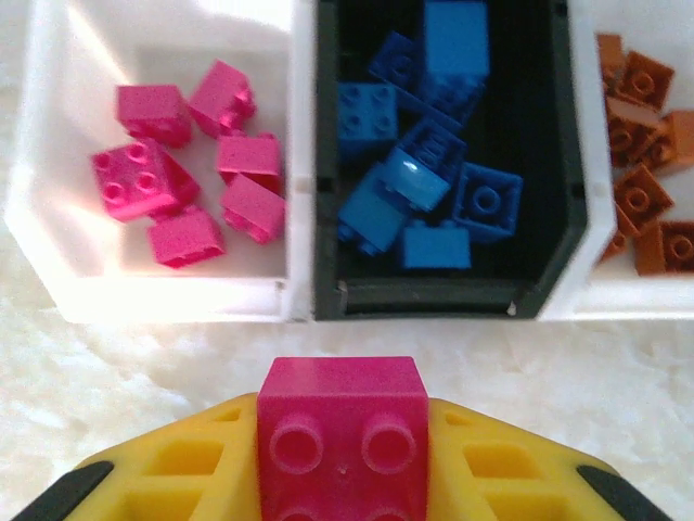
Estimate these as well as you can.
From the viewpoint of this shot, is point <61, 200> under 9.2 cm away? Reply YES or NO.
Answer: NO
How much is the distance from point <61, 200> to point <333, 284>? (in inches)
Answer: Approximately 5.1 in
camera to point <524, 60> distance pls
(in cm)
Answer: Approximately 21.2 cm
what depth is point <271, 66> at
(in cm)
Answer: Approximately 26.0 cm
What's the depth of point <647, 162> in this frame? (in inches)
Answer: Approximately 10.0 in
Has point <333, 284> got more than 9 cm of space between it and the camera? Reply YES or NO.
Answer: YES
